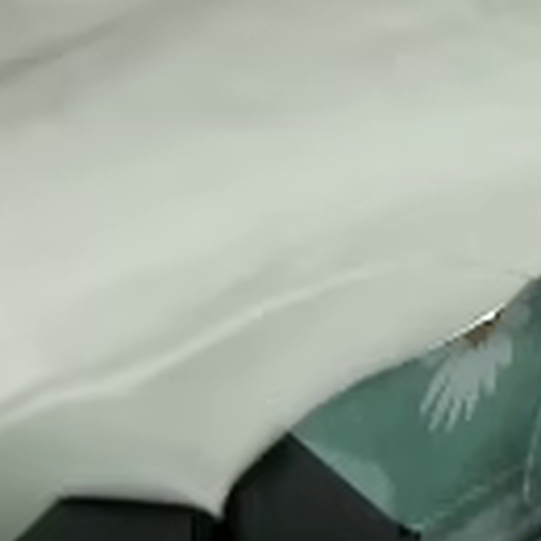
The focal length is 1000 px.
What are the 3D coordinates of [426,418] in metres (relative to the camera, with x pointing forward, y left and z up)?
(0.468, -0.072, -0.069)

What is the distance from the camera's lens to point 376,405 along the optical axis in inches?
16.64

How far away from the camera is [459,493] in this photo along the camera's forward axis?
531 millimetres

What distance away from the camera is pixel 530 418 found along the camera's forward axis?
0.590 m

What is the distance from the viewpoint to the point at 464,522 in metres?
0.548

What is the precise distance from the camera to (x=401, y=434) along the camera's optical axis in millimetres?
451

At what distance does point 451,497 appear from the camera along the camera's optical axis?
523 mm

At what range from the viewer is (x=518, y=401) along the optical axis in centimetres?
56.4

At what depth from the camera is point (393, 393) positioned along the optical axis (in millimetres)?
431

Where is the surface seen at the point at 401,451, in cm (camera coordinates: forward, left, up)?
(45.7, -5.9, -8.2)

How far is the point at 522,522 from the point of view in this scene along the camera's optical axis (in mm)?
634

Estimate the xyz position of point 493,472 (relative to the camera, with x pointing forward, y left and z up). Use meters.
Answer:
(0.565, -0.125, -0.113)
